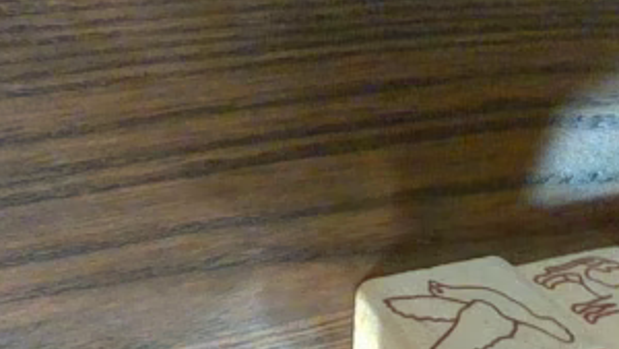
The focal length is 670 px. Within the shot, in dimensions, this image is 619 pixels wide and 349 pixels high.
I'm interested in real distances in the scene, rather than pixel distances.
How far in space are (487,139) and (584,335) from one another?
0.036m

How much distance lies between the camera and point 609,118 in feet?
0.395

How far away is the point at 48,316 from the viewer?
10.0cm

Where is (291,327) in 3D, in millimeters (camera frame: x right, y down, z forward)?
(-3, 26, 114)

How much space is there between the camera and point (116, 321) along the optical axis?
0.104 meters

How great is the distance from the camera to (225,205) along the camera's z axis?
103 mm

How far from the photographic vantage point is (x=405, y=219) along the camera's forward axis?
4.47 inches

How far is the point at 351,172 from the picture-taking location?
0.107 metres

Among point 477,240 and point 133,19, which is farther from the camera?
point 477,240

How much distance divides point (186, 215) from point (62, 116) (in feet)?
0.072

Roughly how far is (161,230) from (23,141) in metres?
0.022

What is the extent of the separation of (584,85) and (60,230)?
89 mm

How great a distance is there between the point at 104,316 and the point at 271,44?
0.155ft

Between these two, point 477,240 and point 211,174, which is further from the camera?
point 477,240

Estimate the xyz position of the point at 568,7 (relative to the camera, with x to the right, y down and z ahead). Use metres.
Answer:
(0.043, -0.028, 0.109)

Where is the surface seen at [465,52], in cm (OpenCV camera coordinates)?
(2.5, -1.9, 10.6)

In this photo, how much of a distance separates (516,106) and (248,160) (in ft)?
0.154

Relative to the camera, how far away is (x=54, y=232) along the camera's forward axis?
96 millimetres

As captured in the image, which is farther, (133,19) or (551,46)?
(551,46)

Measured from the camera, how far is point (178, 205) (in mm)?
100

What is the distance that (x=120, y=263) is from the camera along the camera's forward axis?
10.0 centimetres
